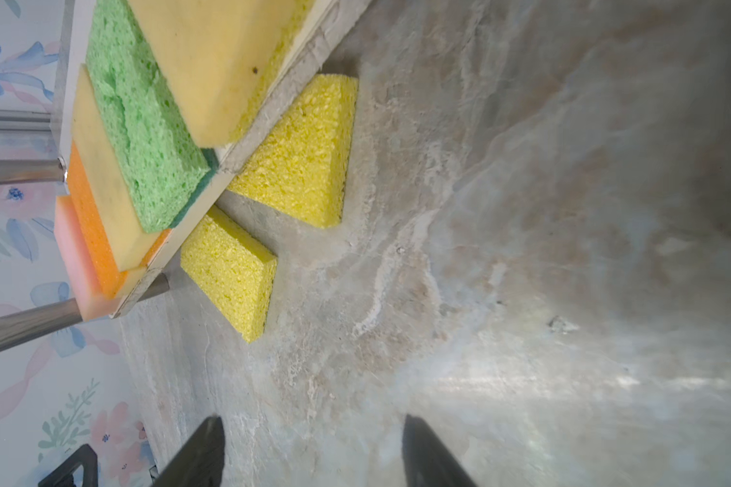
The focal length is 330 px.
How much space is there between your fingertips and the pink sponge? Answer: 313 millimetres.
